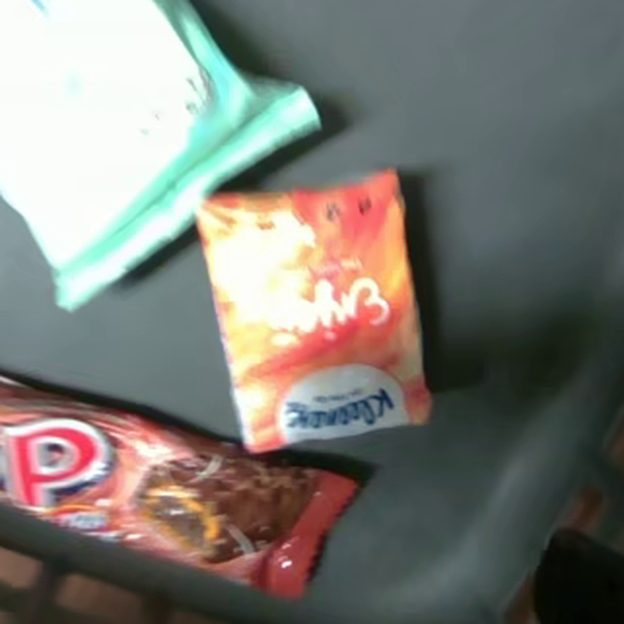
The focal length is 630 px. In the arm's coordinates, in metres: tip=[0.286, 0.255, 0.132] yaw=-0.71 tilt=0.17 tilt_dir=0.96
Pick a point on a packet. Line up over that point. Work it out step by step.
Packet: at (304, 249)
Going straight down, the gripper lands at: (235, 374)
Offset right in the image ≈ 0.017 m
Offset up in the image ≈ 0.036 m
Image right, in the arm's axes = (cos(yaw), sin(yaw)) = (cos(-0.71), sin(-0.71)) = (0.758, -0.652)
Image up, in the arm's axes = (-sin(yaw), cos(yaw)) = (0.652, 0.758)
Move = offset right × image right + offset up × image up = 0.017 × (0.758, -0.652) + 0.036 × (0.652, 0.758) = (0.036, 0.016) m
Target = tip + move = (0.286, 0.255) + (0.036, 0.016) = (0.322, 0.271) m
Length of the move = √(0.036² + 0.016²) = 0.039 m
Lined up before the move (within 0.02 m)? 0.039 ≥ 0.02, so no
